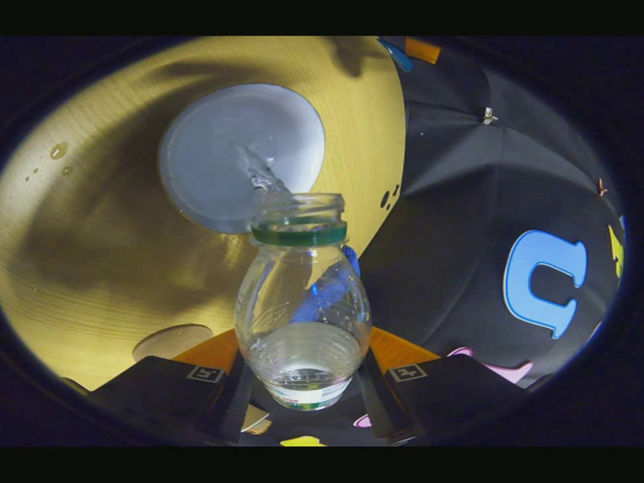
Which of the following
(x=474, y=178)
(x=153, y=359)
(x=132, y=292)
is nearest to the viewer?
(x=153, y=359)

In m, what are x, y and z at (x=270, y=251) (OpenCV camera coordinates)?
(-0.020, 0.005, 0.083)

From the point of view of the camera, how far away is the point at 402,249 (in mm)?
570

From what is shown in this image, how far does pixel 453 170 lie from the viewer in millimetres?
466

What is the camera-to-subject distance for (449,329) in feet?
1.296

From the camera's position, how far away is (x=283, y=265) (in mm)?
81

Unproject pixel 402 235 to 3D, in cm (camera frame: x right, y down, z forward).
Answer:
(23.5, -2.2, 58.8)

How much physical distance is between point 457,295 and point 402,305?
5.72 inches

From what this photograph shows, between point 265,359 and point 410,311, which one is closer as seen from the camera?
point 265,359

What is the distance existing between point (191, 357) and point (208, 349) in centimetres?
1.3

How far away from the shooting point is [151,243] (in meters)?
0.095

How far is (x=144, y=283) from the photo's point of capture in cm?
9.8

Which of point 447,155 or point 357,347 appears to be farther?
point 447,155

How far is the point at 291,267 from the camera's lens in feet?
0.265

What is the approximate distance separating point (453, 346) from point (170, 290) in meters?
0.537

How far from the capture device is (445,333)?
15.51 inches

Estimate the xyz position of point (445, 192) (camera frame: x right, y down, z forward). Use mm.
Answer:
(341, -151, 501)

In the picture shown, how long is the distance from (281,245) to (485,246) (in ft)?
1.783

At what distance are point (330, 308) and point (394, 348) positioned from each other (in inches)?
1.97

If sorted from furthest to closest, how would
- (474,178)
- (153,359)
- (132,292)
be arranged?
(474,178), (132,292), (153,359)

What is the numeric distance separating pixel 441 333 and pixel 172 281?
20.54 inches

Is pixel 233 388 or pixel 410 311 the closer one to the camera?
pixel 233 388

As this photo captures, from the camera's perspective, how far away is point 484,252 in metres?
0.420
